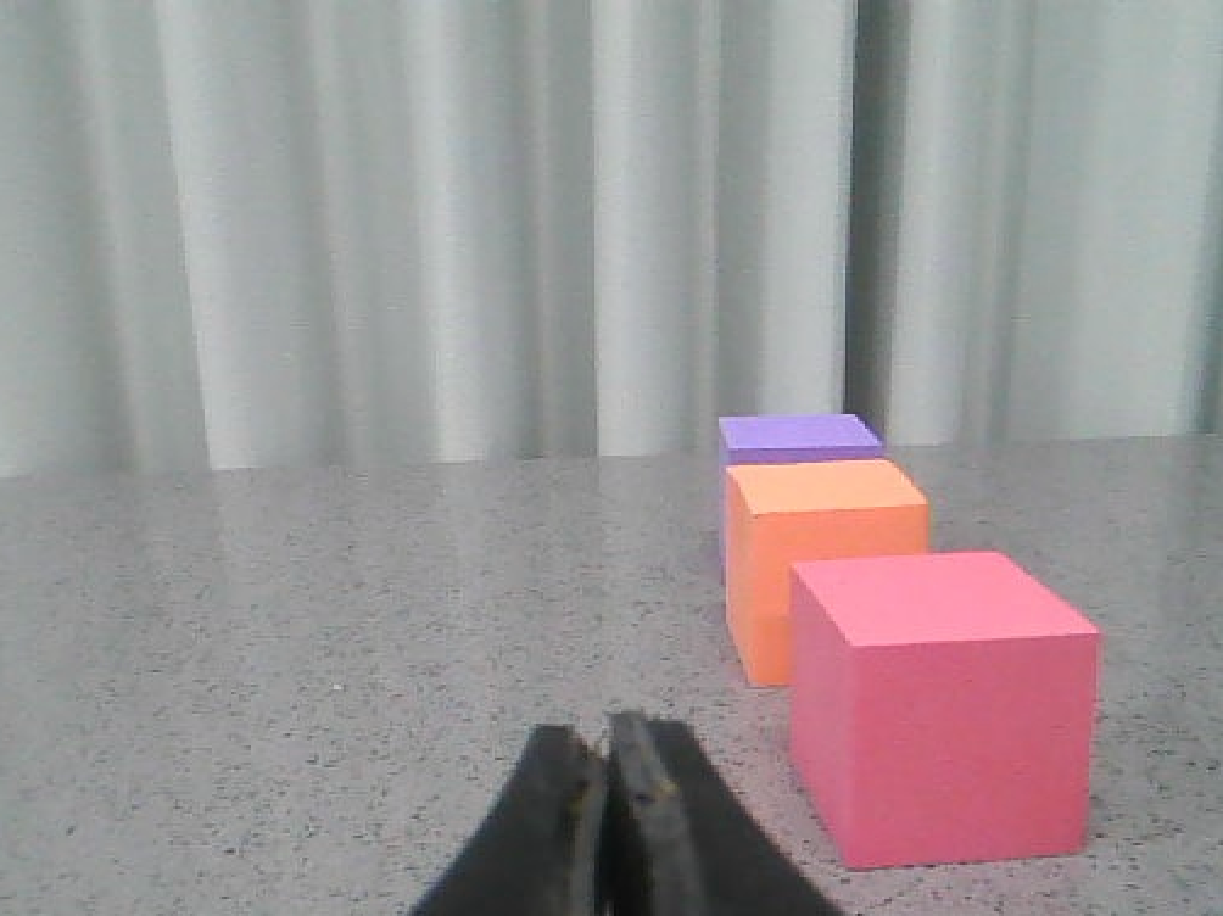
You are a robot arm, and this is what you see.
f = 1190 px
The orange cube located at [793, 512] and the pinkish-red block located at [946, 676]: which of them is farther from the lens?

Probably the orange cube.

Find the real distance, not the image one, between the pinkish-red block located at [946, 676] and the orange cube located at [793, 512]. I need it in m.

Somewhere around 0.109 meters.

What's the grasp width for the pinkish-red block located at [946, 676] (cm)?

7.9 centimeters

